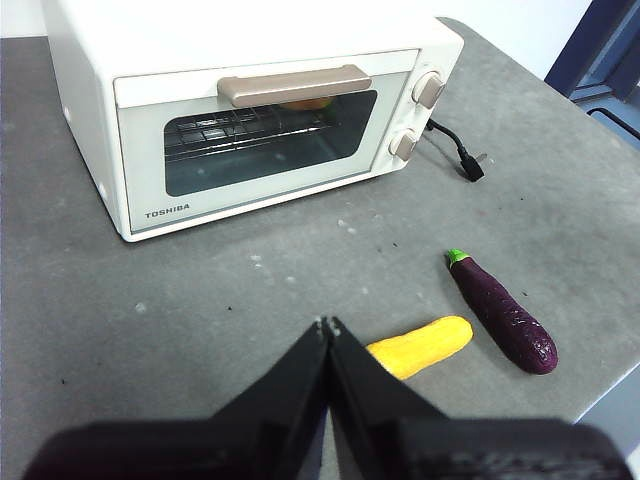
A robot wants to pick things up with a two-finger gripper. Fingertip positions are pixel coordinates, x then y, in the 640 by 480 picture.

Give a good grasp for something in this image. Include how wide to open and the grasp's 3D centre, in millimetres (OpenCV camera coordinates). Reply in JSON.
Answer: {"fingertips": [[406, 329], [437, 378]], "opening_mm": 55, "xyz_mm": [91, 110, 443]}

